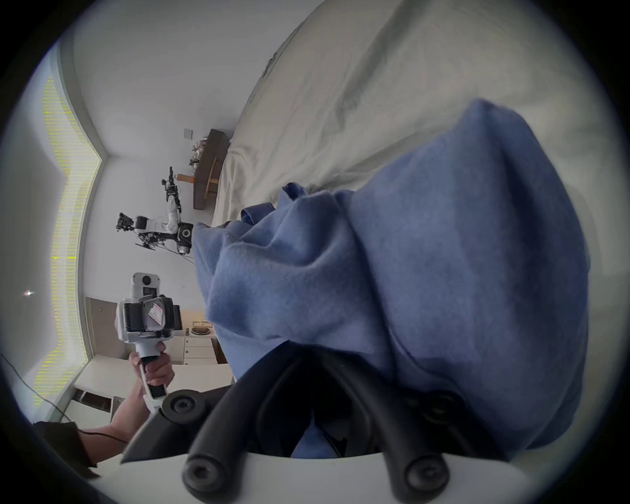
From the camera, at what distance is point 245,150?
1.434 ft

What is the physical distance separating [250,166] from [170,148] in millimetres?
2339

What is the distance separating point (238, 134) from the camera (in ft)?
2.578

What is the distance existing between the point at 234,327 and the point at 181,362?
3.691 m

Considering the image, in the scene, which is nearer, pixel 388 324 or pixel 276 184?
pixel 388 324

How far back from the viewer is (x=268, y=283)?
7.8 centimetres

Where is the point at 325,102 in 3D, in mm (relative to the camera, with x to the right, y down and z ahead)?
(9, -134, 132)

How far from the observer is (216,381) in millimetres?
1825

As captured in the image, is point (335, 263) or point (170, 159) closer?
point (335, 263)

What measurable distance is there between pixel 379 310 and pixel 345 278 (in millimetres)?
20

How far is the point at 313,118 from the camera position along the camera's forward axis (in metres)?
0.145

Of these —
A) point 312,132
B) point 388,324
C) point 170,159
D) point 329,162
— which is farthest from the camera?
point 170,159

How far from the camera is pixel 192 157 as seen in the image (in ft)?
6.205

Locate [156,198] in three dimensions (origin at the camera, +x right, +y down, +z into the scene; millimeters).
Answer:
(-2080, -706, 1805)

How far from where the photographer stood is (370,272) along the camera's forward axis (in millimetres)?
78

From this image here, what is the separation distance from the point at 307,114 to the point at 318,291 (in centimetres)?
17.9

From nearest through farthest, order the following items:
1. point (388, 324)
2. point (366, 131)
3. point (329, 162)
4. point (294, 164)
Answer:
1. point (388, 324)
2. point (366, 131)
3. point (329, 162)
4. point (294, 164)

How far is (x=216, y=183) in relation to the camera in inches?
59.04

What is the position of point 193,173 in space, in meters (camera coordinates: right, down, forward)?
(-1.748, -1.144, 2.167)

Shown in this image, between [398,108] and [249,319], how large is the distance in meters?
0.136

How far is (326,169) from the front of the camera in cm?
11.9

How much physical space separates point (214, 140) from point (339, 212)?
6.603 feet

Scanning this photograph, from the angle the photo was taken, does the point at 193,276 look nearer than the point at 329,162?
No
